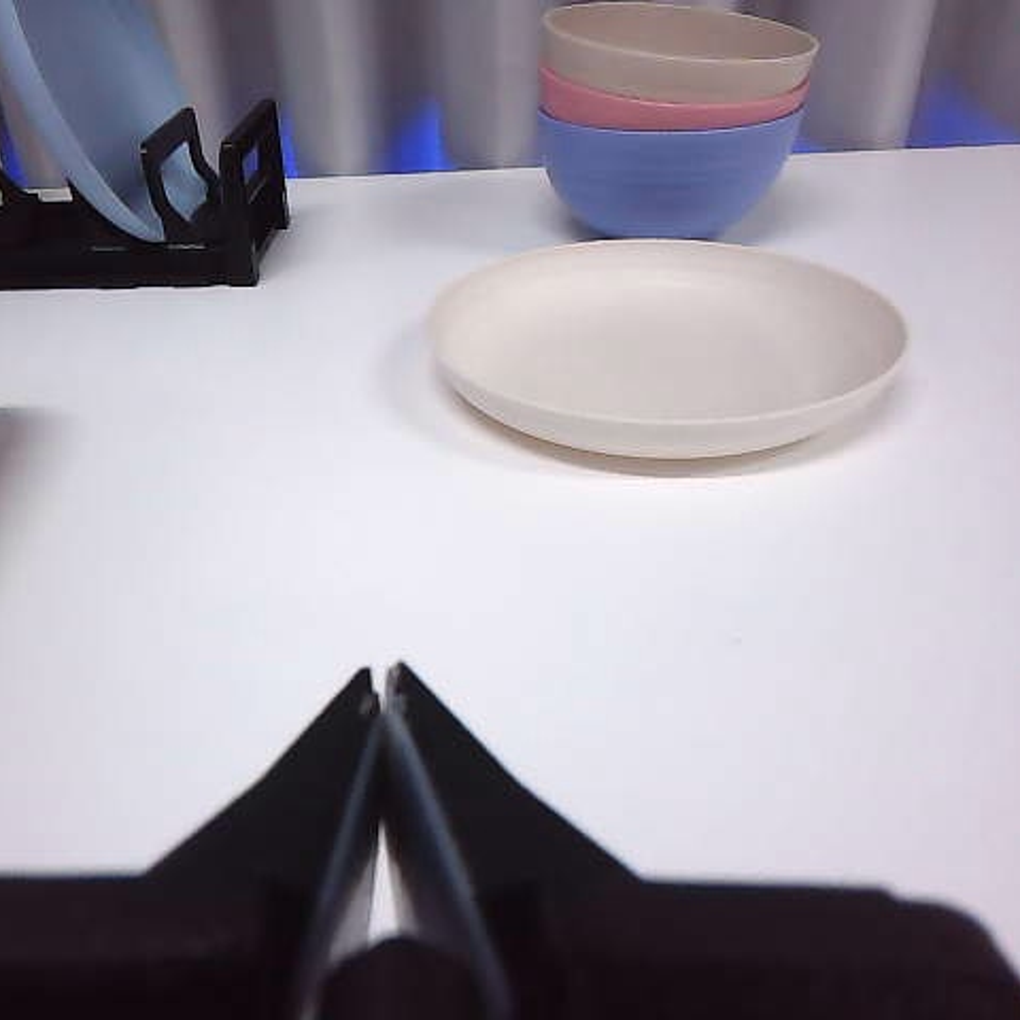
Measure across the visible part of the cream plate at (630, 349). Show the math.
Real size ≈ 18.9 cm
Endpoints: (436, 349), (904, 349)
Size in the image = 904 − 436 = 468 px
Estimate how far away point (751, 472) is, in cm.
36.9
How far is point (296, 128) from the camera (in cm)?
74.5
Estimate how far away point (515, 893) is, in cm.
6.6
